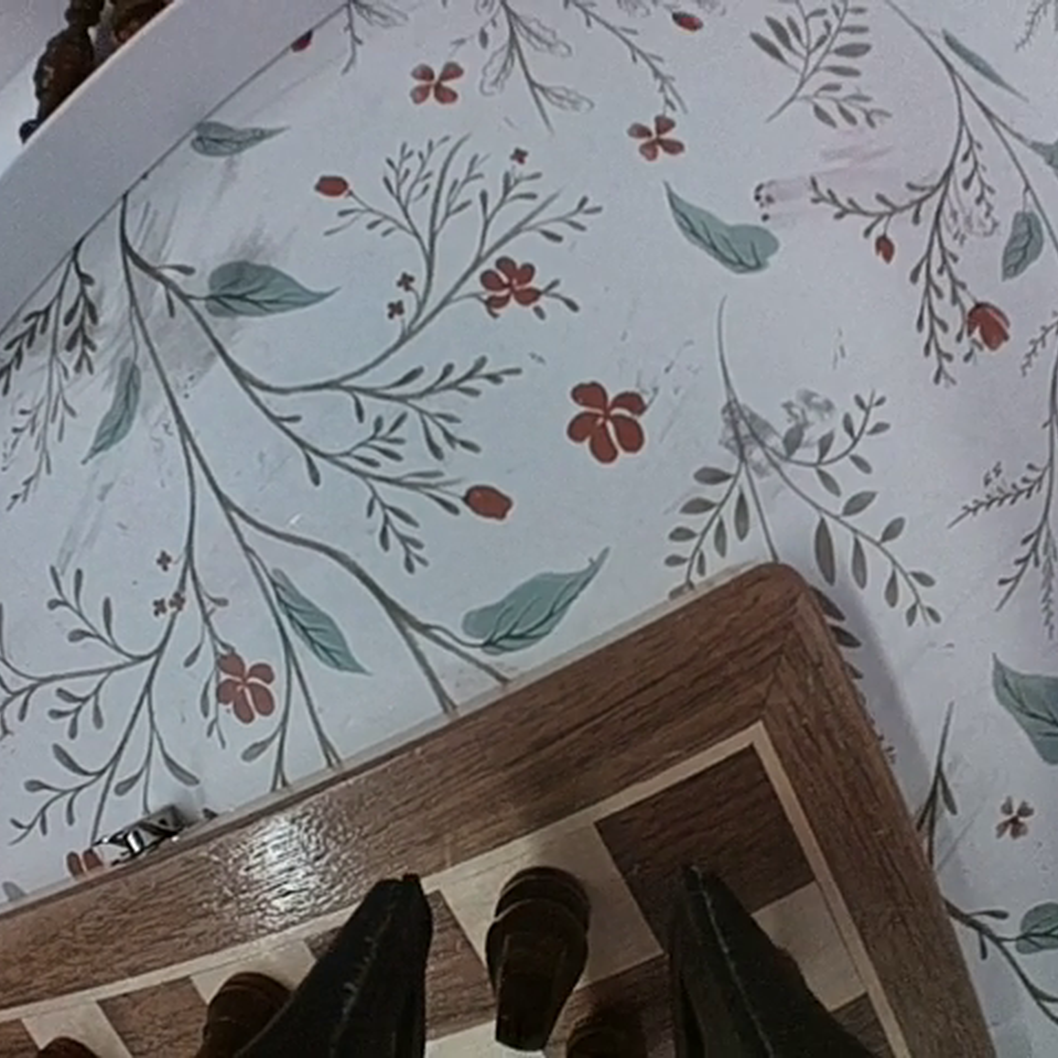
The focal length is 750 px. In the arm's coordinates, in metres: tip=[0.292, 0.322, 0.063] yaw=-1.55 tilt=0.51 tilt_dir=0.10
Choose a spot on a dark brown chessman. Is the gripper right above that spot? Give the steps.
Dark brown chessman: at (538, 937)
Where the gripper would land: (551, 836)
Error right in the picture ~ -0.002 m
Error up in the picture ~ -0.009 m
Picture right, in the arm's axes = (cos(yaw), sin(yaw)) = (cos(-1.55), sin(-1.55)) = (0.021, -1.000)
Picture up, in the arm's axes = (-sin(yaw), cos(yaw)) = (1.000, 0.021)
Move = error right * picture right + error up * picture up = -0.002 * (0.021, -1.000) + (-0.009) * (1.000, 0.021) = (-0.009, 0.002) m
Goal = tip + move = (0.292, 0.322) + (-0.009, 0.002) = (0.283, 0.324) m
Length of the move = sqrt((-0.009)**2 + 0.002**2) = 0.009 m
Lined up (within 0.02 m)? 0.009 < 0.02, so yes
